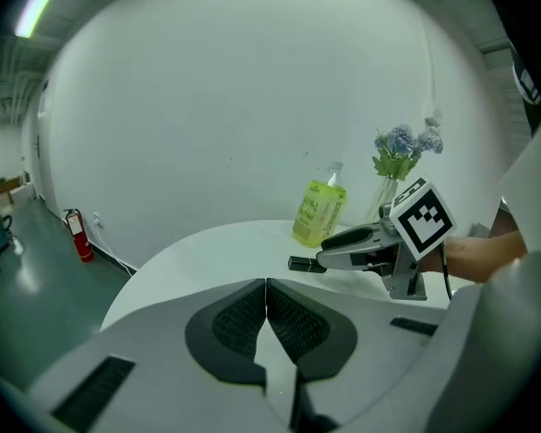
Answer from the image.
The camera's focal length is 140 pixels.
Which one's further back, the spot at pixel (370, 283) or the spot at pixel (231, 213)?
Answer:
The spot at pixel (231, 213) is the farther one.
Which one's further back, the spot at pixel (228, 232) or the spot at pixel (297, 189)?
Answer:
The spot at pixel (297, 189) is the farther one.
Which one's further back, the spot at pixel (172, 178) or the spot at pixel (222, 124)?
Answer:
The spot at pixel (172, 178) is the farther one.
